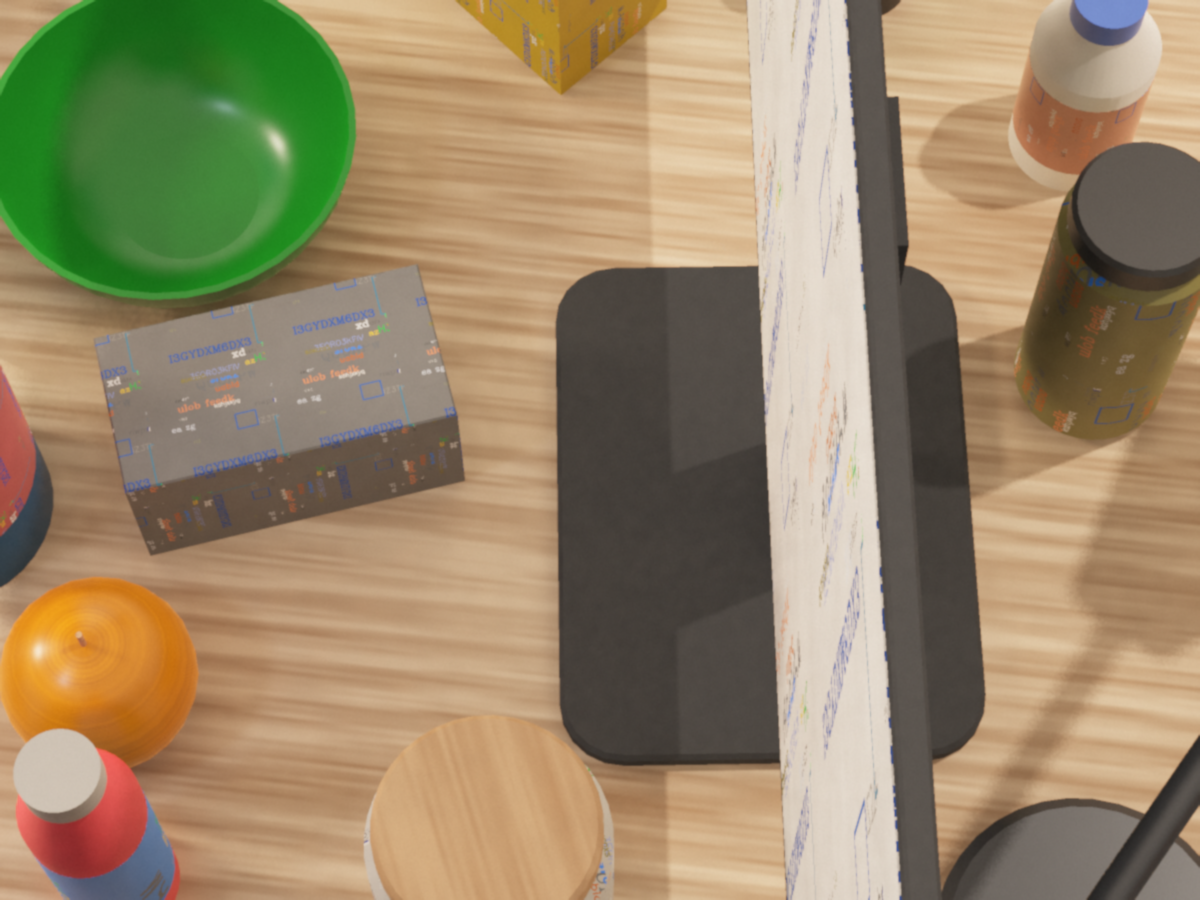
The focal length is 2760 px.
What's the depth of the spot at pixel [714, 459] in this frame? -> About 113.9 cm.
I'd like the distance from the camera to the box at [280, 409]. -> About 108.6 cm.
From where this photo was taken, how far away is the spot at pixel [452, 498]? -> About 114.3 cm.
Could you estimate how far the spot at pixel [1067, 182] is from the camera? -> About 119.5 cm.
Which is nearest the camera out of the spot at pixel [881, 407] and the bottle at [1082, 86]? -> The spot at pixel [881, 407].
